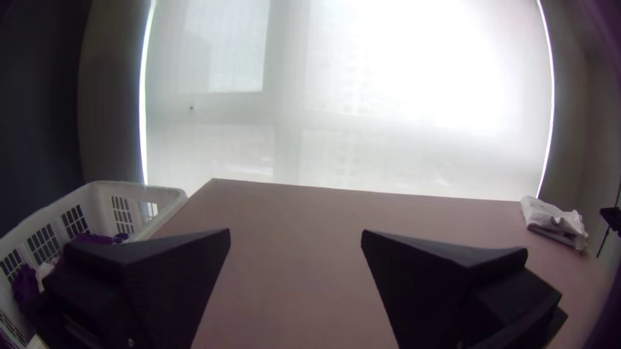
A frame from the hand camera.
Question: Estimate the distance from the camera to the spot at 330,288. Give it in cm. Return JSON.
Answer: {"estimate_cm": 23.2}

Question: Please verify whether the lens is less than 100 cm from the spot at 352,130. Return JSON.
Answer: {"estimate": true}

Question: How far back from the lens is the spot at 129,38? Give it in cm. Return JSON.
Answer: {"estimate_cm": 56.6}

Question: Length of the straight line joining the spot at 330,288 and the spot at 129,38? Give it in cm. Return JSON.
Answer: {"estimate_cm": 103.0}

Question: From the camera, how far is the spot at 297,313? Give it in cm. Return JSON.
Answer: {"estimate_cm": 19.6}

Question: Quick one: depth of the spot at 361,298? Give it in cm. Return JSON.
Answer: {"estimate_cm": 21.7}

